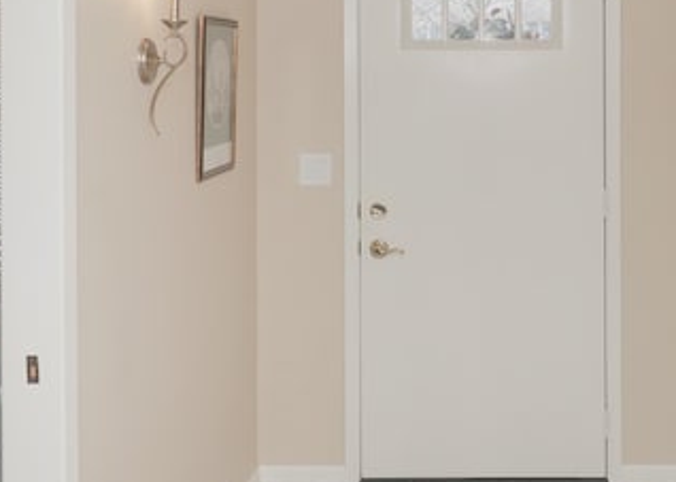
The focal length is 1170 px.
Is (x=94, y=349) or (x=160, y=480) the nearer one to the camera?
(x=94, y=349)

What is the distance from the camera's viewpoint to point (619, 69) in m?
4.22

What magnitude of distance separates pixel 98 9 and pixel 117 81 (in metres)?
0.20

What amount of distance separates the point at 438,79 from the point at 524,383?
119 cm

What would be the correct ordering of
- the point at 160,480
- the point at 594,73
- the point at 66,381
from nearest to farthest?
the point at 66,381, the point at 160,480, the point at 594,73

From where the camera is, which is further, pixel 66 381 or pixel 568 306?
pixel 568 306

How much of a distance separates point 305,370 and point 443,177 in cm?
91

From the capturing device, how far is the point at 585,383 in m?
4.37

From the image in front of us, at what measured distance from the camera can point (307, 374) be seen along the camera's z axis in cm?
449

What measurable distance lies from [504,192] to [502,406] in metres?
0.81

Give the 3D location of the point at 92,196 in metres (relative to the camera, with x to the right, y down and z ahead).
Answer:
(-0.54, -0.10, 2.62)

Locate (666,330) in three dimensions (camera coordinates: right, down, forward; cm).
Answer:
(123, 34, 430)

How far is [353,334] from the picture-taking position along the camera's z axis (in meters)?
4.43

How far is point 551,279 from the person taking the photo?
433cm

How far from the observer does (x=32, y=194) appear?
7.95ft

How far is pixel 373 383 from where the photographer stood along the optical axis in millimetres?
4453

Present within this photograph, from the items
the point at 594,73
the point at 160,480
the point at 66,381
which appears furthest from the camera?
the point at 594,73

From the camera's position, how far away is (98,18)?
262 cm

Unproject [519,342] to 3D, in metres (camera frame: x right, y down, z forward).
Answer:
(0.68, 0.38, 4.36)

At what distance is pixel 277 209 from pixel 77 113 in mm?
1994

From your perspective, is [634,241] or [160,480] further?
[634,241]

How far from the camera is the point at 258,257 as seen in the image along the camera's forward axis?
4.47m

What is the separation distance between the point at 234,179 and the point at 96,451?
1543 mm
